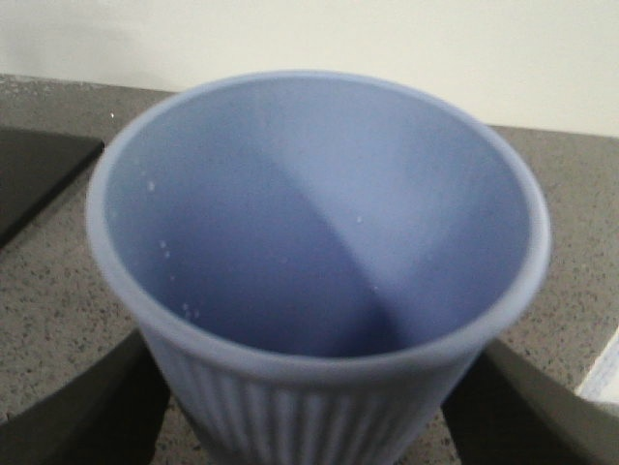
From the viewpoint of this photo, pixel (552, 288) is 252 millimetres away.
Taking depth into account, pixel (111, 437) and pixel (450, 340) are 57 millimetres apart.
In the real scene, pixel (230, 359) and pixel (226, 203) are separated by 73 millimetres, point to point.
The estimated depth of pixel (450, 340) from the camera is 71 millimetres.
